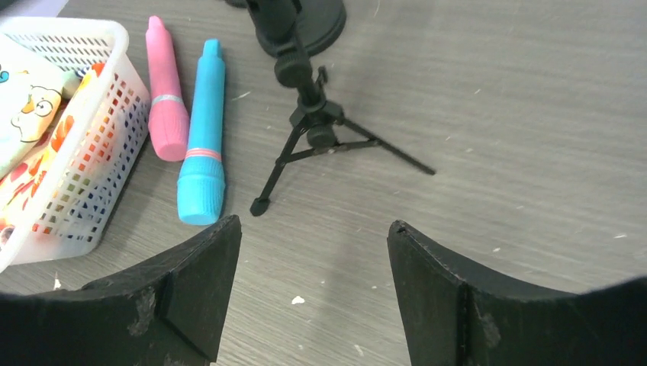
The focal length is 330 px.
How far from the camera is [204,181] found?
1.015 feet

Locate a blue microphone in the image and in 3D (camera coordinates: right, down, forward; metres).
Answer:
(204,140), at (-0.116, -0.047, 0.332)

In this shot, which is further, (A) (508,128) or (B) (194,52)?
(B) (194,52)

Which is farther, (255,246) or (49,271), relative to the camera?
(49,271)

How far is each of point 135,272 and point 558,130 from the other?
1.091 ft

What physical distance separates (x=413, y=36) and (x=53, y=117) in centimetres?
42.9

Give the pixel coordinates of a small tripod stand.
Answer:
(314, 126)

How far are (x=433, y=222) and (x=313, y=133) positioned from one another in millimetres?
129

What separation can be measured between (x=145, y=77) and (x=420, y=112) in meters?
0.361

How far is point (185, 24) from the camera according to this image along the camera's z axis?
46.2cm

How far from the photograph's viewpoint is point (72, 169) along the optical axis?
29.6 centimetres

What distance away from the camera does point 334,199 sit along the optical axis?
0.314m

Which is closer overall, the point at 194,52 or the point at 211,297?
the point at 211,297

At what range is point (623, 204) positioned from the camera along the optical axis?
0.828 ft

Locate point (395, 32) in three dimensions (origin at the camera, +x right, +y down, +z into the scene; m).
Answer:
(0.085, -0.172, 0.365)

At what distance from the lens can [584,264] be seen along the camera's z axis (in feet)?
0.804

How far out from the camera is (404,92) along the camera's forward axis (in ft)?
1.100

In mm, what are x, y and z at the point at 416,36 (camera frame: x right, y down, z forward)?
(106, -163, 356)

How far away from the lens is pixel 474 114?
308 mm
